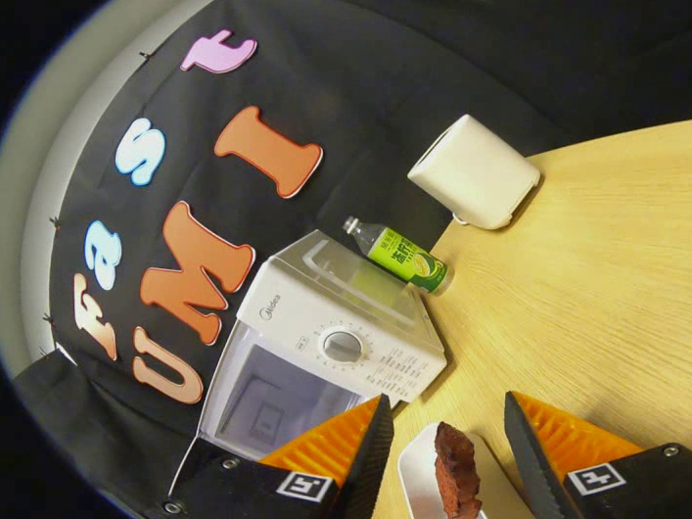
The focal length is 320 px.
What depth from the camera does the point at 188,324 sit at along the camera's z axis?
84.1cm

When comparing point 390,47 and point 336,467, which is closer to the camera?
point 336,467

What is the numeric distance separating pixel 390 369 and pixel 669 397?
0.872 ft

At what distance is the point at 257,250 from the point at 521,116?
79.5 cm

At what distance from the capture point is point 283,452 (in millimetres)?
95

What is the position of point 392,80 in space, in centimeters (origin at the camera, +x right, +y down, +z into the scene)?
(8.2, -51.8, 68.0)

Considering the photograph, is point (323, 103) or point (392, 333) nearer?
point (392, 333)

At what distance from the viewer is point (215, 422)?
1.304 feet

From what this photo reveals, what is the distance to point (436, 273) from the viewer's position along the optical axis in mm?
466

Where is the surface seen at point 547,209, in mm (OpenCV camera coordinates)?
(238, -71, 314)

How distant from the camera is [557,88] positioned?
52.2 centimetres

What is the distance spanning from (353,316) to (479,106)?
706mm

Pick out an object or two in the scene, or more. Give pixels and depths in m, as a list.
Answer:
- white toaster (477, 168): 0.355 m
- green bottle (398, 257): 0.464 m
- white microwave (340, 330): 0.304 m

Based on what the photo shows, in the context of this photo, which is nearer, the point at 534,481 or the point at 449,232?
the point at 534,481

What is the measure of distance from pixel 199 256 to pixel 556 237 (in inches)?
32.14

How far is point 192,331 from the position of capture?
33.26 inches

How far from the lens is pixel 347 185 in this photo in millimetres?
737

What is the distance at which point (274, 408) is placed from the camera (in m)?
0.581
